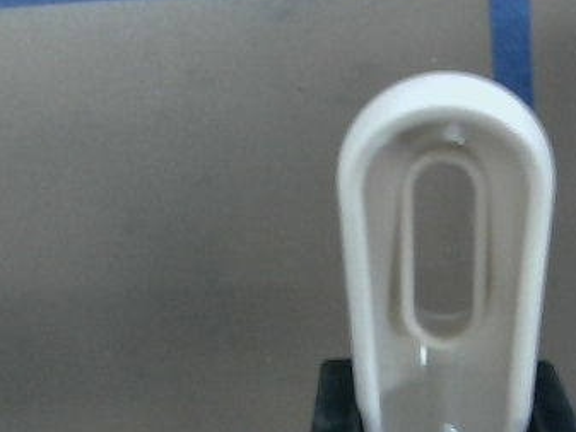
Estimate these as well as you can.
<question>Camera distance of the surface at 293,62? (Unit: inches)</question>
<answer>The camera is 8.7 inches from the surface at 293,62.</answer>
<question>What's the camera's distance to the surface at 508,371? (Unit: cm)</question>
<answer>I'd estimate 14.5 centimeters.</answer>
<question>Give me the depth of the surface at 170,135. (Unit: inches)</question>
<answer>Roughly 9.3 inches.</answer>
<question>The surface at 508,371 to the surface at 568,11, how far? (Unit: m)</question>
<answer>~0.103 meters</answer>
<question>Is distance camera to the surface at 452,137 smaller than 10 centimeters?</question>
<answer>Nope.</answer>
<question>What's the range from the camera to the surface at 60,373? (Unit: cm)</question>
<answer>I'd estimate 27.4 centimeters.</answer>
